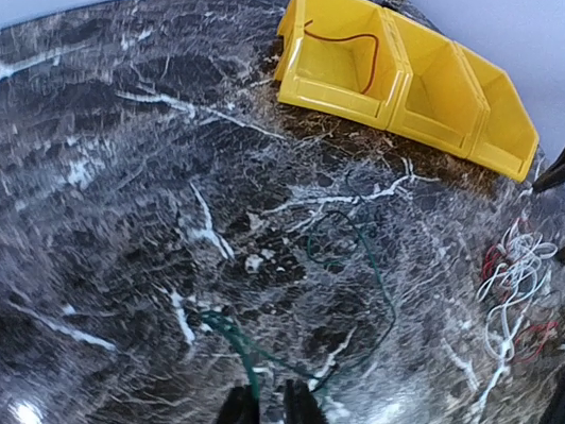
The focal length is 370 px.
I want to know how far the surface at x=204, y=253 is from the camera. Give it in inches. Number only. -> 10.7
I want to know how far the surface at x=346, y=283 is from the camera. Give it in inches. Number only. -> 11.9
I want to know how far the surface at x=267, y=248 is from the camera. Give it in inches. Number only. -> 11.5
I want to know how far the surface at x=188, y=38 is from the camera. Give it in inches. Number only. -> 14.8
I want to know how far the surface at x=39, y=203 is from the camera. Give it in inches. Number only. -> 9.5
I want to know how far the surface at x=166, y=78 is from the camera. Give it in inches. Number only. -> 13.3
